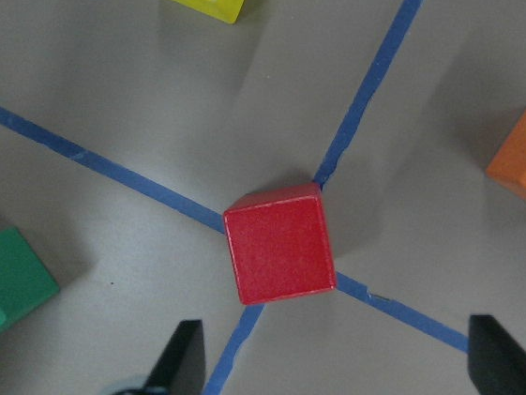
Prompt: am I lined up on the red block at (277, 235) to within 5 cm
1) Yes
2) No
Response: 1) Yes

Prompt: Robot, how far forward along the gripper's pointing direction is the red block at (277, 235) from your fingertips?
1) 5 cm
2) 3 cm
Response: 1) 5 cm

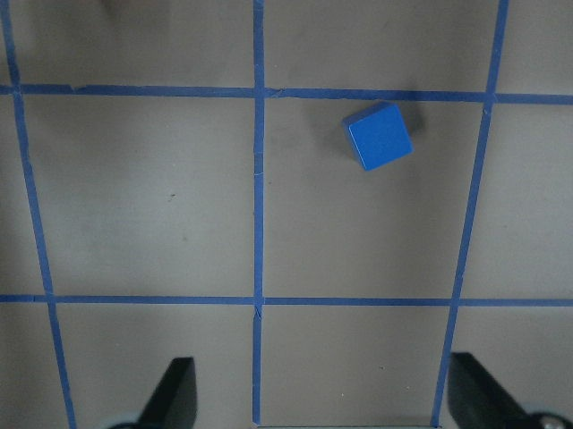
Prompt: Robot, how far forward along the gripper's pointing direction is the blue block at (377, 131) from your fingertips?
1) 24 cm
2) 8 cm
3) 13 cm
4) 43 cm
Response: 1) 24 cm

